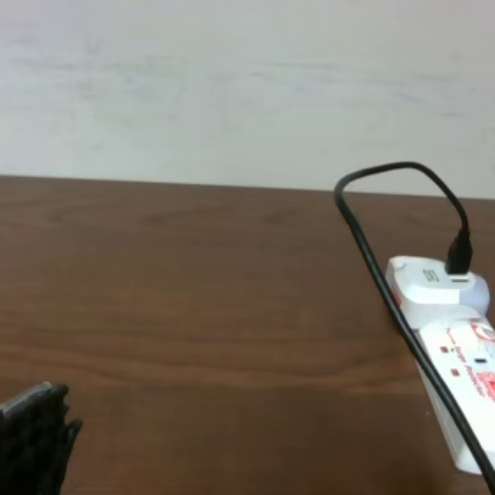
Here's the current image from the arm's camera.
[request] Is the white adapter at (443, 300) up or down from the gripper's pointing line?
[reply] down
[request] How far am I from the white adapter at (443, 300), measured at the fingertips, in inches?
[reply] about 10.9 inches
